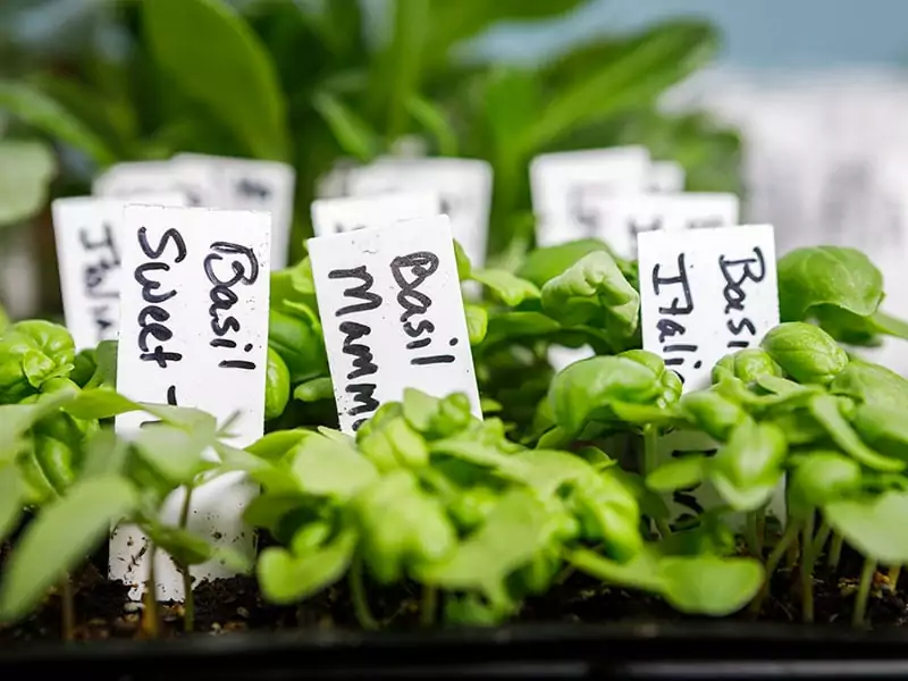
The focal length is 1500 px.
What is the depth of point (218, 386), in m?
0.258
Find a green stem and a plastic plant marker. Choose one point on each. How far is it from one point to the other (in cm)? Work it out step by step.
Green stem: pixel (186, 569), depth ≈ 23.9 cm
Plastic plant marker: pixel (195, 360), depth ≈ 25.8 cm
Difference across the image ≈ 3.3 cm
Depth difference = 25.8 - 23.9 = 1.9 cm
Distance = √(difference across the image² + depth difference²) = √(3.3² + 1.9²) = 3.8 cm
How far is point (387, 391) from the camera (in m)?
0.259
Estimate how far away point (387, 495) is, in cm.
21.4
